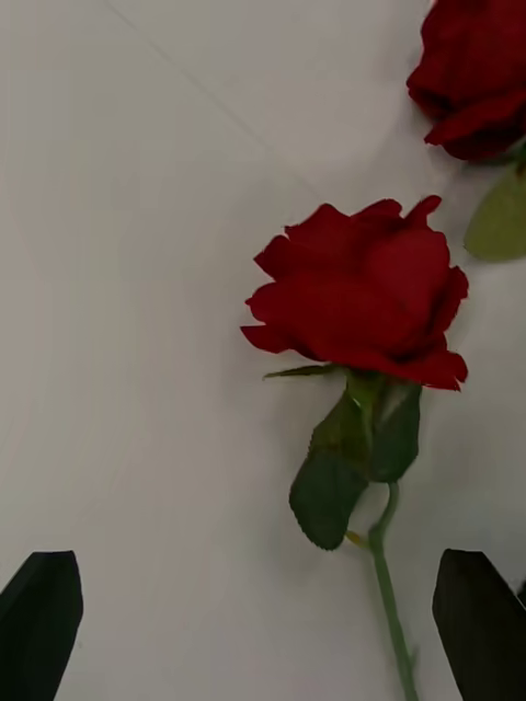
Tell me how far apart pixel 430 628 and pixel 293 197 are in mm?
219

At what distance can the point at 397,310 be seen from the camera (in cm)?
15.0

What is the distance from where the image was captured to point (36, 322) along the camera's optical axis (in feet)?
0.675

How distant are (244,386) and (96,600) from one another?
0.122 meters

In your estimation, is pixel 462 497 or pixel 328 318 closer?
pixel 328 318

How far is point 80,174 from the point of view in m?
0.211

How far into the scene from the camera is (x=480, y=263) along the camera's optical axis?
214mm

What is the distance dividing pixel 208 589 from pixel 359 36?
286mm

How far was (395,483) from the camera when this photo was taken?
8.07 inches

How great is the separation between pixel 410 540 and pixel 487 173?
187 millimetres

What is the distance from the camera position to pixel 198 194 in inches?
8.34

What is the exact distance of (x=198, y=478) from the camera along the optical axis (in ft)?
0.668

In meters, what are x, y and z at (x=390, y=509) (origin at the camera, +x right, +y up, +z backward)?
(0.062, -0.076, -0.204)

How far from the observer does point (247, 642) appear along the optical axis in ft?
0.656

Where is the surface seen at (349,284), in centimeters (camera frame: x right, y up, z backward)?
(3.1, 2.3, -15.0)

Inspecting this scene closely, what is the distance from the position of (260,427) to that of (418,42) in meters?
0.213

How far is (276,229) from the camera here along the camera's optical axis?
0.694 feet

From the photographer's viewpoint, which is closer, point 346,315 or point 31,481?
point 346,315

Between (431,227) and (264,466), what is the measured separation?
144mm

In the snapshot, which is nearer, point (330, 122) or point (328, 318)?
point (328, 318)

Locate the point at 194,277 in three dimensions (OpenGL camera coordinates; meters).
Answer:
(-0.032, 0.036, -0.209)
